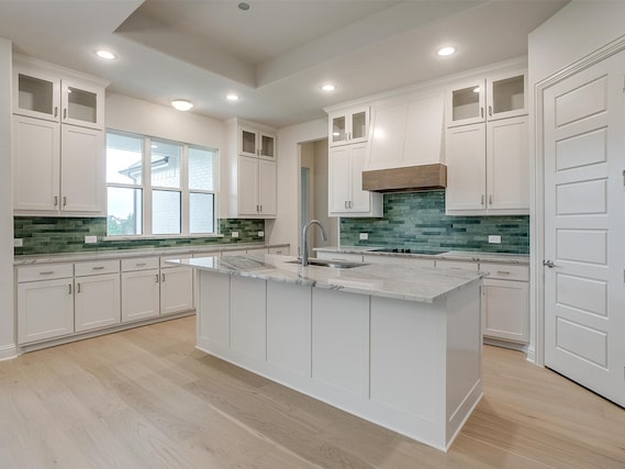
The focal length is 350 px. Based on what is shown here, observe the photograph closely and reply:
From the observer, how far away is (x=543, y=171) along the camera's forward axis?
110 inches

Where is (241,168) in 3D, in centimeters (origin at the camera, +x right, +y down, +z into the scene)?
(-109, -101, 534)

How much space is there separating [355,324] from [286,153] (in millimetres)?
4172

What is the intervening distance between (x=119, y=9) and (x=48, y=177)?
1863 mm

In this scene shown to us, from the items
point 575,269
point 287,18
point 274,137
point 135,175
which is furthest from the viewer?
point 274,137

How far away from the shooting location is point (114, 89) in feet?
13.4

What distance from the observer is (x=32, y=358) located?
123 inches

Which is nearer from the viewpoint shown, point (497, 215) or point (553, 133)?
point (553, 133)

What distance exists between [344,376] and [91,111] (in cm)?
388

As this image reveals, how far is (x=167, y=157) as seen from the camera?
4867 mm

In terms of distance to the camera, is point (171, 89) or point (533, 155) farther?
point (171, 89)

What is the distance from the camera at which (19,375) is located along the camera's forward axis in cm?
276

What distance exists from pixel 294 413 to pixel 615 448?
1719mm

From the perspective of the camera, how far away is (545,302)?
111 inches

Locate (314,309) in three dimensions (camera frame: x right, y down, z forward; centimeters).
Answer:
(2, 49, 231)

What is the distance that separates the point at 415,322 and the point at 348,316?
434mm

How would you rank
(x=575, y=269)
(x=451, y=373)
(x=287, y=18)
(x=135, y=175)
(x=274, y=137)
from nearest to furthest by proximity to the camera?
(x=451, y=373) < (x=575, y=269) < (x=287, y=18) < (x=135, y=175) < (x=274, y=137)

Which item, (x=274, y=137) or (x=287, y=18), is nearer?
(x=287, y=18)

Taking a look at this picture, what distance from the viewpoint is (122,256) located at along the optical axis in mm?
3856

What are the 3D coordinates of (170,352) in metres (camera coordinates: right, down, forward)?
(-1.31, 1.09, 3.25)

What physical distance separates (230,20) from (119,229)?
2770 mm

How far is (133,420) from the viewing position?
2100 millimetres

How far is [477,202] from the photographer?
358 centimetres
